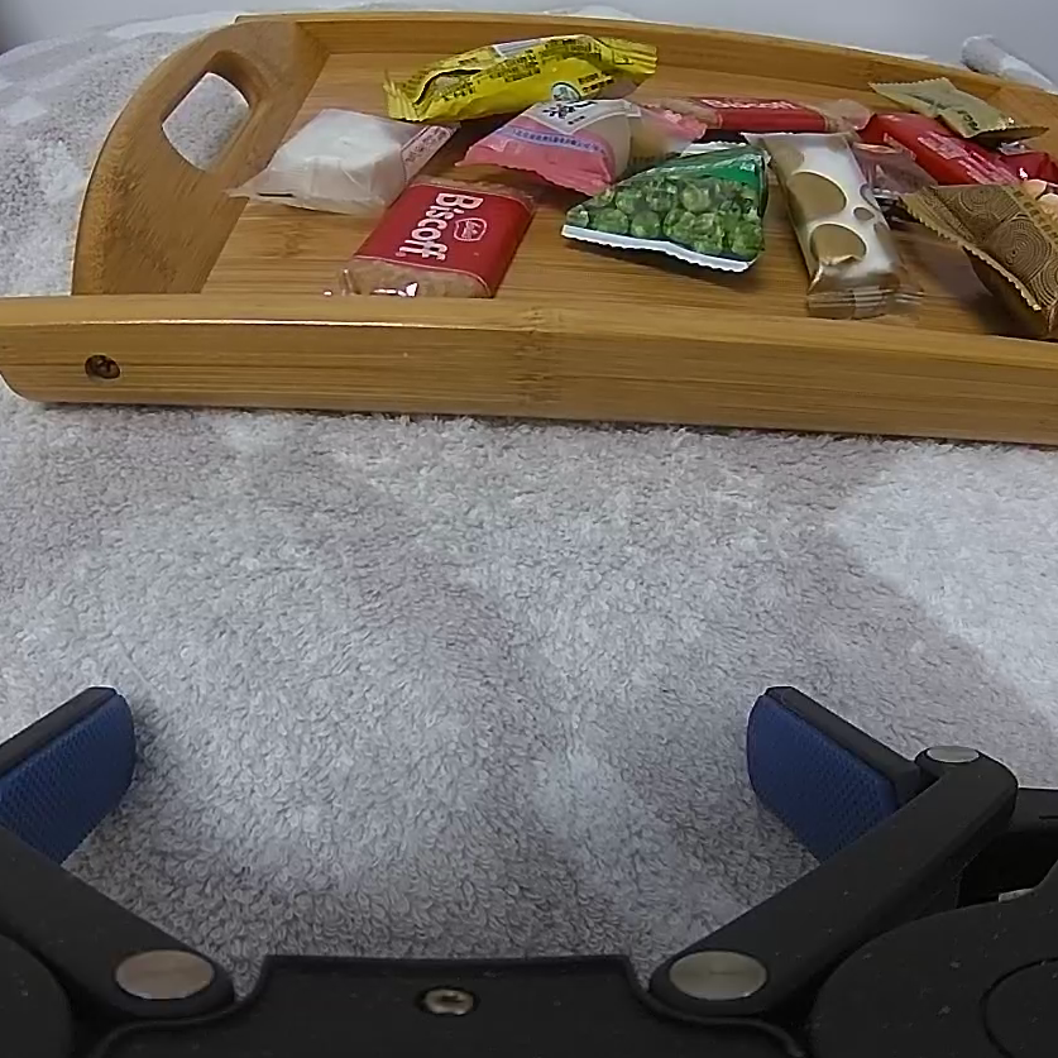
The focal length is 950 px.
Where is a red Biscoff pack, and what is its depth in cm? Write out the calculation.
Position in the image: (441, 240)
Opposite edges: (366, 236), (522, 243)
Apparent size = √((522 - 366)² + (243 - 236)²) = 156 px
Real size ≈ 3.9 cm
Depth = focal length · real size / apparent size = 950 · 3.9 / 156 = 23.8 cm
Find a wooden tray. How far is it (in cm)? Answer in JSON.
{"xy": [580, 379], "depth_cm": 19.1}
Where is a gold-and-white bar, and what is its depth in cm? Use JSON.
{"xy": [839, 228], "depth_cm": 22.0}
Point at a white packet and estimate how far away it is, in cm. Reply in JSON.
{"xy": [334, 158], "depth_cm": 24.7}
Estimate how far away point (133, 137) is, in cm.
23.6
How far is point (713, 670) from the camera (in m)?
0.160
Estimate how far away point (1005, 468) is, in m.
0.194
